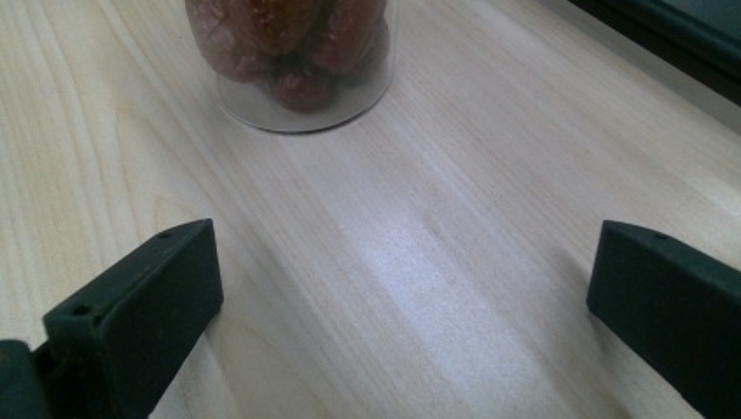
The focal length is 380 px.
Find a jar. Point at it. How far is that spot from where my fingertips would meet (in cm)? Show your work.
Where the fingertips would meet: pixel (399, 231), depth ~ 11.2 cm
Jar: pixel (297, 54), depth ~ 10.0 cm
Forward = object depth - fingertip depth = 10.0 - 11.2 = -1.2 cm
Right of the fingertips ~ -2.8 cm
Down from the fingertips ~ -4.7 cm
Distance = sqrt(forward**2 + right**2 + down**2) = sqrt((-1.2)**2 + (-2.8)**2 + (-4.7)**2) = 5.6 cm
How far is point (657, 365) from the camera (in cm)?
6.8
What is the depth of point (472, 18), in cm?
14.5
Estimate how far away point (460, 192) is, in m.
0.111
